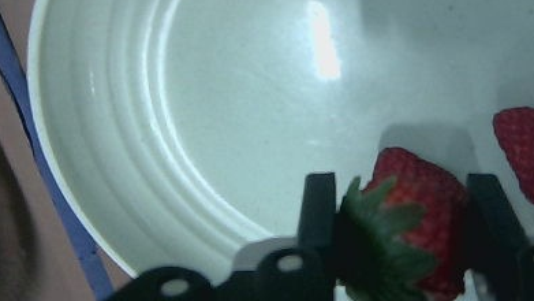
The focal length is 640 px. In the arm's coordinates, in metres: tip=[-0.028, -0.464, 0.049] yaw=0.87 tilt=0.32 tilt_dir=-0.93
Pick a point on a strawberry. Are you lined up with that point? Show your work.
Strawberry: at (413, 241)
Spot straight below the gripper: (403, 212)
Offset right in the image ≈ 0.003 m
Offset up in the image ≈ 0.017 m, ignoring height (the point only appears below the landing spot because of the viewpoint)
Image right, in the arm's axes = (cos(yaw), sin(yaw)) = (cos(0.87), sin(0.87)) = (0.645, 0.764)
Image up, in the arm's axes = (-sin(yaw), cos(yaw)) = (-0.764, 0.645)
Move = offset right · image right + offset up · image up = 0.003 · (0.645, 0.764) + 0.017 · (-0.764, 0.645) = (-0.011, 0.013) m
Goal = tip + move = (-0.028, -0.464) + (-0.011, 0.013) = (-0.039, -0.451) m
Length of the move = √((-0.011)² + 0.013²) = 0.017 m
Lined up (within 0.02 m)? 0.017 < 0.02, so yes
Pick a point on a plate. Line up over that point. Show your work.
Plate: at (182, 74)
Spot straight below the gripper: (403, 212)
Offset right in the image ≈ -0.068 m
Offset up in the image ≈ 0.014 m
Image right, in the arm's axes = (cos(yaw), sin(yaw)) = (cos(0.87), sin(0.87)) = (0.645, 0.764)
Image up, in the arm's axes = (-sin(yaw), cos(yaw)) = (-0.764, 0.645)
Move = offset right · image right + offset up · image up = -0.068 · (0.645, 0.764) + 0.014 · (-0.764, 0.645) = (-0.055, -0.043) m
Goal = tip + move = (-0.028, -0.464) + (-0.055, -0.043) = (-0.083, -0.507) m
Length of the move = √((-0.055)² + (-0.043)²) = 0.070 m
Lined up before moving (within 0.02 m)? 0.070 ≥ 0.02, so no
